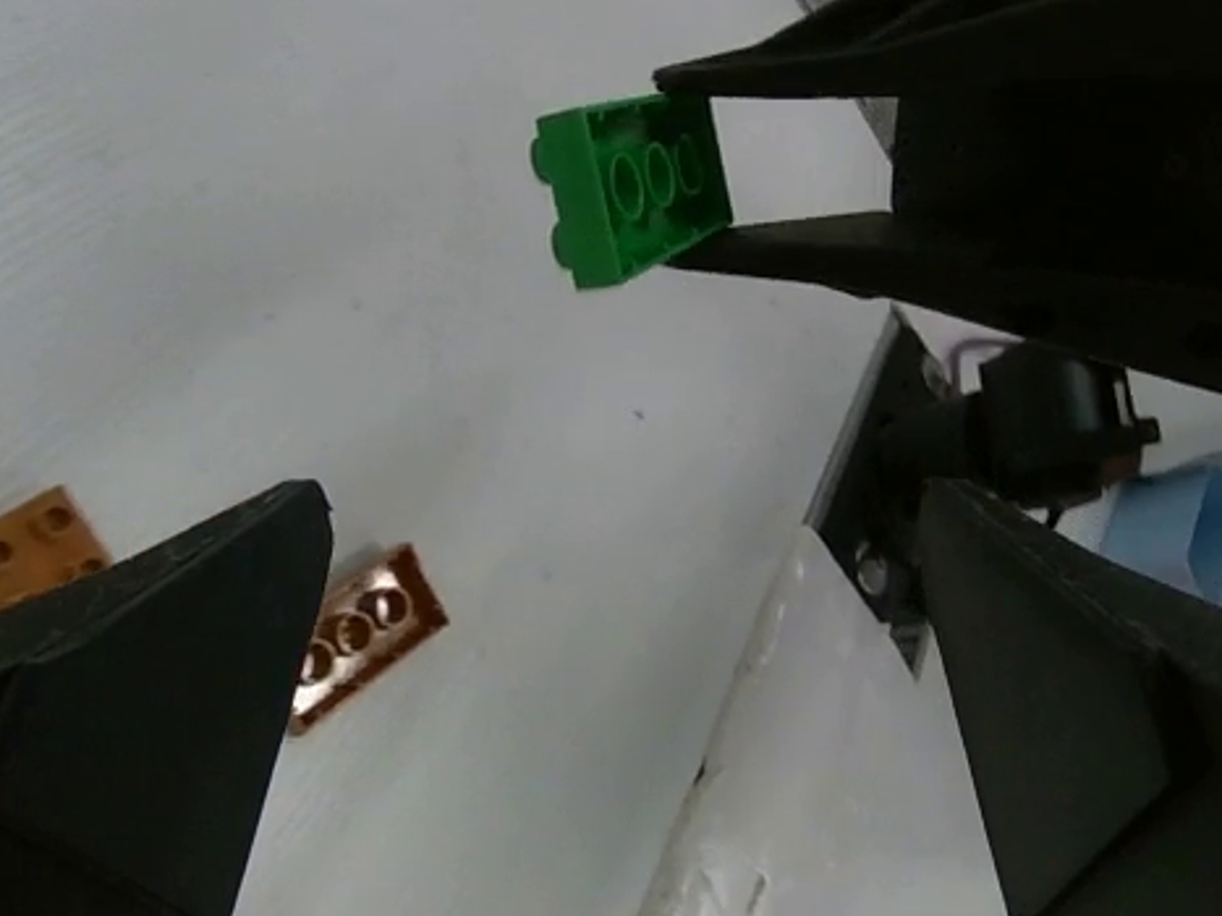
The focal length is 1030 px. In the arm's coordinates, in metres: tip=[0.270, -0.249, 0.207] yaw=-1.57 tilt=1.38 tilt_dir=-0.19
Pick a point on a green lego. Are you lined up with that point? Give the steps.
Green lego: pixel (634, 171)
Where the gripper would land if it went straight down: (114, 653)
Error right in the picture ≈ 0.014 m
Error up in the picture ≈ 0.070 m
Picture right, in the arm's axes = (cos(yaw), sin(yaw)) = (cos(-1.57), sin(-1.57)) = (0.001, -1.000)
Picture up, in the arm's axes = (-sin(yaw), cos(yaw)) = (1.000, 0.001)
Move = error right × picture right + error up × picture up = 0.014 × (0.001, -1.000) + 0.070 × (1.000, 0.001) = (0.070, -0.014) m
New position = tip + move = (0.270, -0.249) + (0.070, -0.014) = (0.340, -0.263) m
Distance to move = √(0.070² + (-0.014)²) = 0.071 m
Lined up (within 0.02 m)? 0.071 ≥ 0.02, so no
